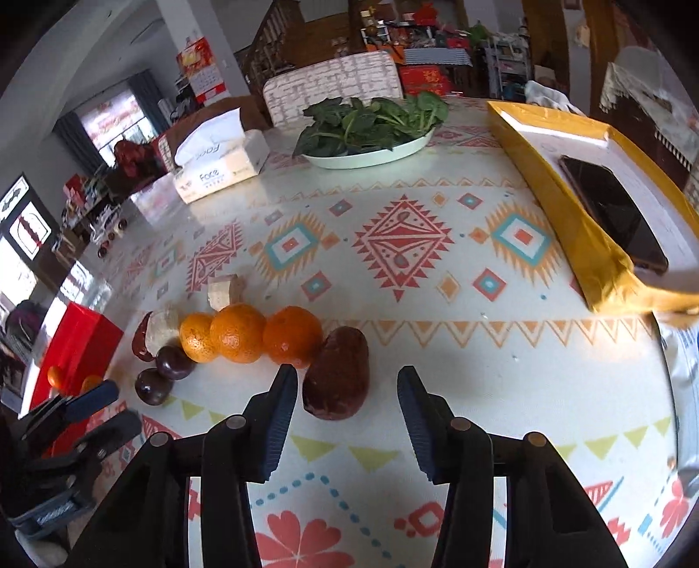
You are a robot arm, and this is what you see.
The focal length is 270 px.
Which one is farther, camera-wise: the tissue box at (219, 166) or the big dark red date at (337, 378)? the tissue box
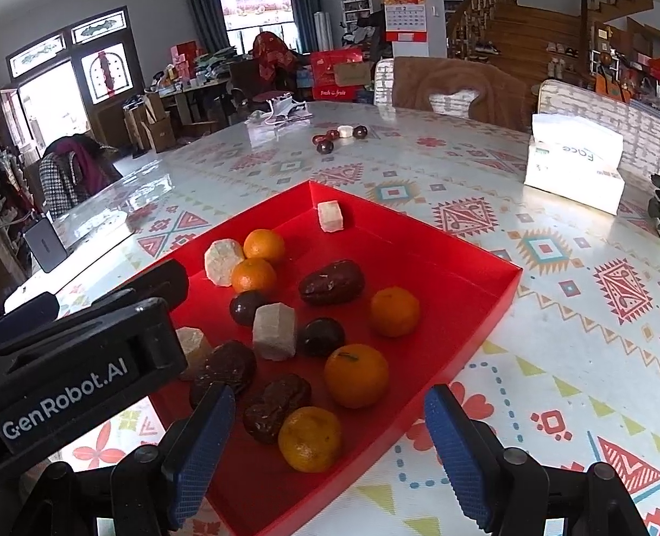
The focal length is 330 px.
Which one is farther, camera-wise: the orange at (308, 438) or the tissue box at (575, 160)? the tissue box
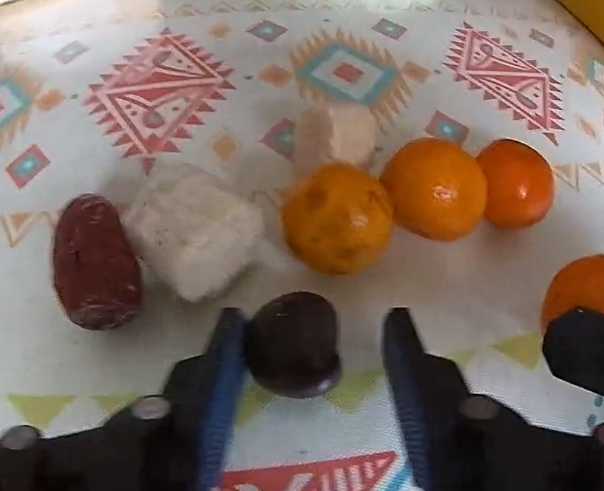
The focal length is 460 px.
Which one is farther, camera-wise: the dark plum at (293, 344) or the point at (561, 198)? the point at (561, 198)
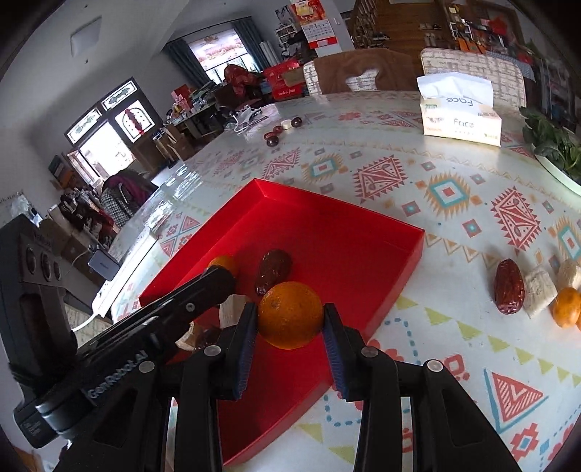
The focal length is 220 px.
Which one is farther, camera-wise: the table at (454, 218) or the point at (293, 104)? the point at (293, 104)
